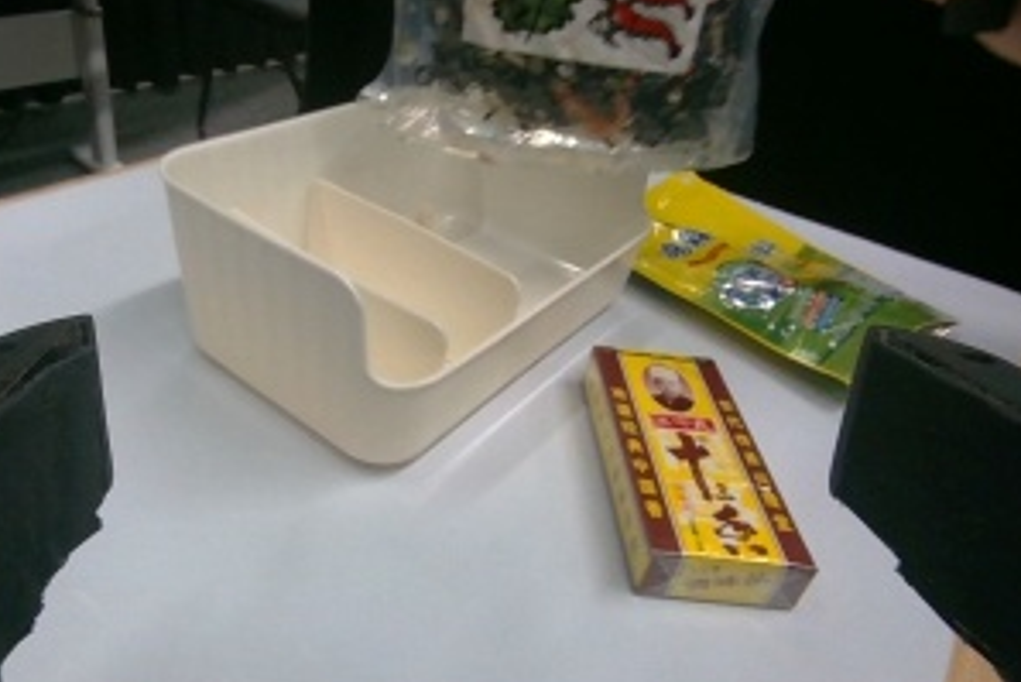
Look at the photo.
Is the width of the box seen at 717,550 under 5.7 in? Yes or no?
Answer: Yes.
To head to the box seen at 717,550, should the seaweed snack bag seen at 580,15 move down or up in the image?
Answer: down
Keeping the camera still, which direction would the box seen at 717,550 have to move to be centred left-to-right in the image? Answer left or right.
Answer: left
